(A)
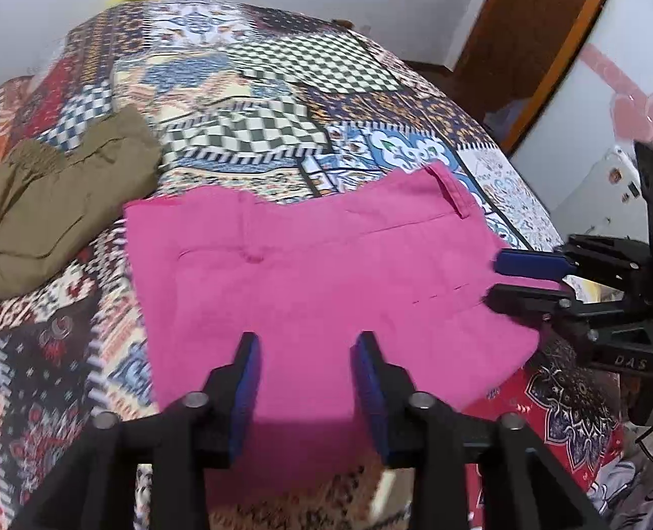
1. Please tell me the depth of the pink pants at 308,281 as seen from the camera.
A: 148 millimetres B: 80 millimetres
A
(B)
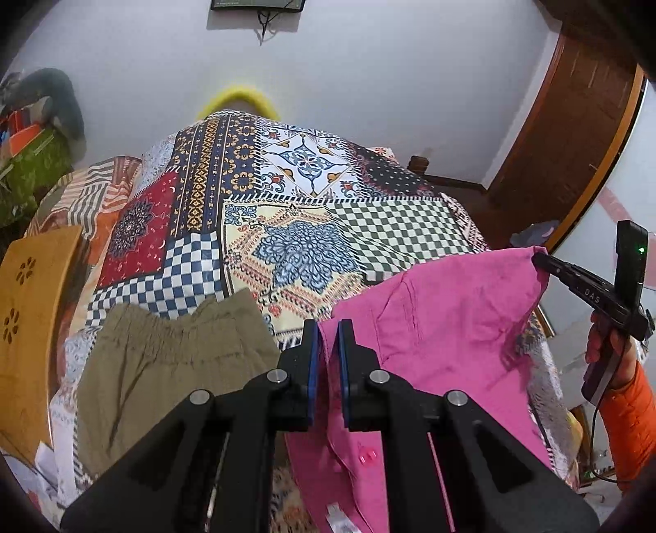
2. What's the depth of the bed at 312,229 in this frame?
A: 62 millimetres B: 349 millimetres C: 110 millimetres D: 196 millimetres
B
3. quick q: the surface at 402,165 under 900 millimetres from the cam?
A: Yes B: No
B
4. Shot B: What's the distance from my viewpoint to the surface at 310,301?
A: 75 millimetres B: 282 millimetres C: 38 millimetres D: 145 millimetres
B
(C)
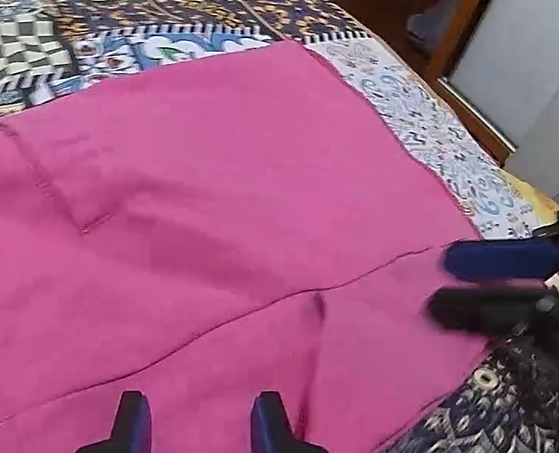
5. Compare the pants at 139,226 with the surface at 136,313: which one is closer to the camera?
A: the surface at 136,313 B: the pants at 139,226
A
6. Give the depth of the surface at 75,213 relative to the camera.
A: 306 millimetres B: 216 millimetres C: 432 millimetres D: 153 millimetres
D
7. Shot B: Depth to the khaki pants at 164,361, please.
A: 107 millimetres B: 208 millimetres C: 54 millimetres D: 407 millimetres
B
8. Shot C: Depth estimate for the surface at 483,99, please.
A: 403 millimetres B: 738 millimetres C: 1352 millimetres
C
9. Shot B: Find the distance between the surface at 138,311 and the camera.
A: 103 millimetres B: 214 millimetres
B
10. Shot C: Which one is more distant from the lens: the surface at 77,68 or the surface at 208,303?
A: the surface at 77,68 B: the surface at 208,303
A
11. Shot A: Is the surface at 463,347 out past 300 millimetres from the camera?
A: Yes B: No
B
